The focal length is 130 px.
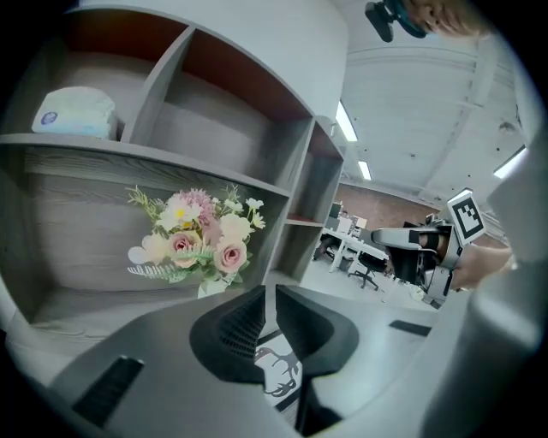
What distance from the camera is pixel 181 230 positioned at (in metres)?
0.127

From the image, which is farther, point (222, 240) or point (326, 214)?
point (326, 214)

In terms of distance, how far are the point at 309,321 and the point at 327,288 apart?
203.6cm

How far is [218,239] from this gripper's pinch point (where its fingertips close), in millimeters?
82

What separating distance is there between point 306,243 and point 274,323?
335 millimetres

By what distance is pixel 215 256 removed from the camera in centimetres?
13.1

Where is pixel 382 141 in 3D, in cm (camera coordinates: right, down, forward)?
(220.6, -158.9, 189.8)

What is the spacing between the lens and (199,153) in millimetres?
251

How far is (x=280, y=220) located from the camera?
1.037 feet

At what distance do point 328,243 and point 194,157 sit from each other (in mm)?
2883

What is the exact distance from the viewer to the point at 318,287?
1669mm

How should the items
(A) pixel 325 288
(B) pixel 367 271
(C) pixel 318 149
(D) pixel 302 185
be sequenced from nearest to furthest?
(C) pixel 318 149
(D) pixel 302 185
(A) pixel 325 288
(B) pixel 367 271

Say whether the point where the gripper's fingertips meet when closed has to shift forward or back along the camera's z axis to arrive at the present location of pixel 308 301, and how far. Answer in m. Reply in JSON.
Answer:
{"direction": "back", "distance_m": 0.034}

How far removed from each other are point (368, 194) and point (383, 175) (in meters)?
0.840

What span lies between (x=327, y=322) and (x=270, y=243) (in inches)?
11.04

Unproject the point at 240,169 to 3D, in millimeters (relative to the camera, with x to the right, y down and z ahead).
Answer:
(-87, -136, 329)

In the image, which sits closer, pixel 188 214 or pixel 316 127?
pixel 188 214

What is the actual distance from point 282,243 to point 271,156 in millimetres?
367

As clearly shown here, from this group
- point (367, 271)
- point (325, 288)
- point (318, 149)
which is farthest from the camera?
point (367, 271)

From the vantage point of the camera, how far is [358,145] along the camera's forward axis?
245.5 centimetres

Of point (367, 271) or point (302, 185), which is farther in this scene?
point (367, 271)

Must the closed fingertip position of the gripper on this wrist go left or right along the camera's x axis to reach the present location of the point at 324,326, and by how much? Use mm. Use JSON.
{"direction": "right", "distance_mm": 20}

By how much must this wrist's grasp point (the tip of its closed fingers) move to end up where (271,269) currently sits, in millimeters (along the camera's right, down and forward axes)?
(-12, 179, 470)

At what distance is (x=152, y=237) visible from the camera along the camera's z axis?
0.369 ft

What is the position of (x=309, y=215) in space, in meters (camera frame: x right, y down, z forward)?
(0.158, -0.022, 0.541)

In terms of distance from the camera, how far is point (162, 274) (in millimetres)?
129

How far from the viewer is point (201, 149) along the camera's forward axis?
0.818 feet
